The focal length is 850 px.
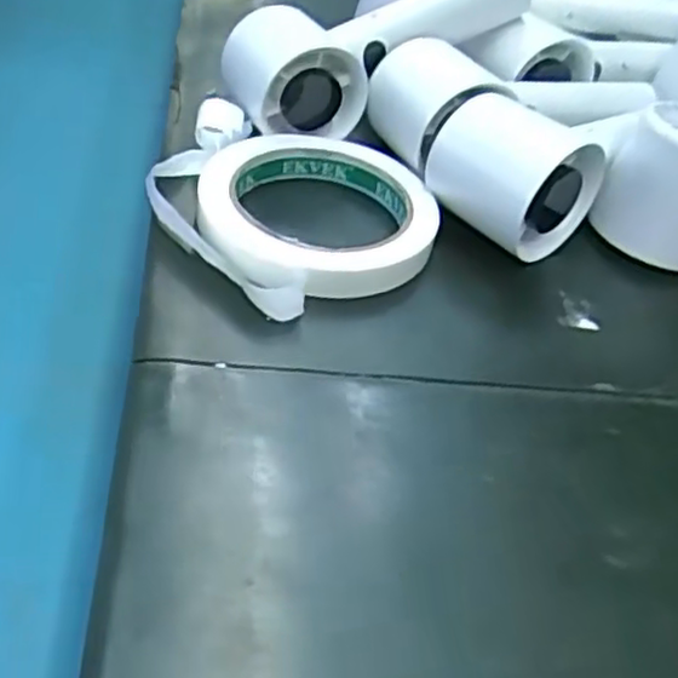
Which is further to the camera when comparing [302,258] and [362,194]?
[362,194]

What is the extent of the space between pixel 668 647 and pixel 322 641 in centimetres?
10.0

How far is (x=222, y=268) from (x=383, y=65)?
0.15 metres

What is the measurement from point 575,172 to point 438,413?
13.1cm

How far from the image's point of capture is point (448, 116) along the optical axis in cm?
37.9

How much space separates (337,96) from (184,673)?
28.2 cm

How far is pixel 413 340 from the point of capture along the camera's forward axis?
0.33 m

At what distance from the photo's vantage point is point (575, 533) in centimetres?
27.8

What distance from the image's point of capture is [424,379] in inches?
12.61

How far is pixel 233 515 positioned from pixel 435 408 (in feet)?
0.28

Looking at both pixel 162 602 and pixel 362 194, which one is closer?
pixel 162 602

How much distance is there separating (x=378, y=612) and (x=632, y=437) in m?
0.12

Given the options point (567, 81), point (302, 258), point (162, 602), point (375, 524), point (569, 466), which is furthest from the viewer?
point (567, 81)

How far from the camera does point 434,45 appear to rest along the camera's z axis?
0.42m

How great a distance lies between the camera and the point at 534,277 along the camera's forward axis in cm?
38.0

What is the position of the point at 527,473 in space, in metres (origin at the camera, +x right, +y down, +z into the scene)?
(0.063, 0.045, 0.295)

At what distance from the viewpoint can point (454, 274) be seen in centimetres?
37.1

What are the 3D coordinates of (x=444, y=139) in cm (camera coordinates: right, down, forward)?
(4.7, -8.8, 37.6)

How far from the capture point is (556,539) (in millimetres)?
274

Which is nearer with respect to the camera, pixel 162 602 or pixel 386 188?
pixel 162 602

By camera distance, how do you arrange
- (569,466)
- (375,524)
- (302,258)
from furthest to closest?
(302,258)
(569,466)
(375,524)

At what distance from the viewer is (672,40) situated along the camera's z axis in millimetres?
487

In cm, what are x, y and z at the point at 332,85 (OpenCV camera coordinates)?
(-0.3, -12.3, 40.6)
